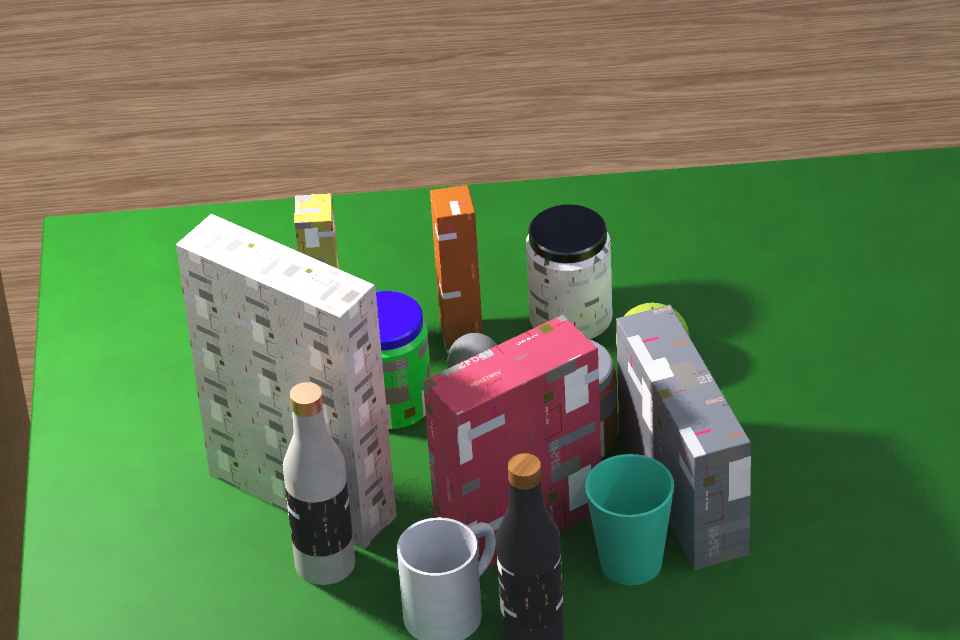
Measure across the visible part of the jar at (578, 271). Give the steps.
Actual size ~ 8.7 cm
Edge pixels: (527, 273), (610, 271)
Size in the image = sqrt((610 - 527)**2 + (273 - 271)**2) = 83 px
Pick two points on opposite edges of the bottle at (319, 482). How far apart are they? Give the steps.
Actual size ~ 6.0 cm
Edge pixels: (285, 487), (346, 479)
Size in the image = sqrt((346 - 285)**2 + (487 - 479)**2) = 62 px
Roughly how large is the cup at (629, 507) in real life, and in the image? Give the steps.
Actual size ~ 12.8 cm
Edge pixels: (629, 454), (629, 584)
Size in the image = 584 - 454 = 130 px
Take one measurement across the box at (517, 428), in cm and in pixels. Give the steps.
Actual size ~ 17.4 cm
Edge pixels: (427, 436), (599, 422)
Size in the image = sqrt((599 - 427)**2 + (436 - 422)**2) = 173 px
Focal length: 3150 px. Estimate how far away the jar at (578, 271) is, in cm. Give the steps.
Distance = focal length * actual size / size in the image = 3150 * 8.7 / 83 = 330.2 cm
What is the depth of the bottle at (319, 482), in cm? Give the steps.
Distance = focal length * actual size / size in the image = 3150 * 6.0 / 62 = 304.8 cm
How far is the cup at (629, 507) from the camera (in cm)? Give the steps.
Distance = focal length * actual size / size in the image = 3150 * 12.8 / 130 = 310.2 cm
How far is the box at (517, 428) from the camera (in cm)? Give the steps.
Distance = focal length * actual size / size in the image = 3150 * 17.4 / 173 = 316.8 cm
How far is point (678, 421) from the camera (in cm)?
302.8
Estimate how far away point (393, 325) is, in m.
3.194
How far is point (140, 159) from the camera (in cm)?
477.6
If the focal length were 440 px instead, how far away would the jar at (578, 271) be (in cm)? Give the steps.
Distance = focal length * actual size / size in the image = 440 * 8.7 / 83 = 46.1 cm
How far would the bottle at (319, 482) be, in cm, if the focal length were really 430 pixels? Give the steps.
Distance = focal length * actual size / size in the image = 430 * 6.0 / 62 = 41.6 cm
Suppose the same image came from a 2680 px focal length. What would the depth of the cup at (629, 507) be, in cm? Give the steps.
Distance = focal length * actual size / size in the image = 2680 * 12.8 / 130 = 263.9 cm
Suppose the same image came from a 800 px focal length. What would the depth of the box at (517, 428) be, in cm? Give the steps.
Distance = focal length * actual size / size in the image = 800 * 17.4 / 173 = 80.5 cm
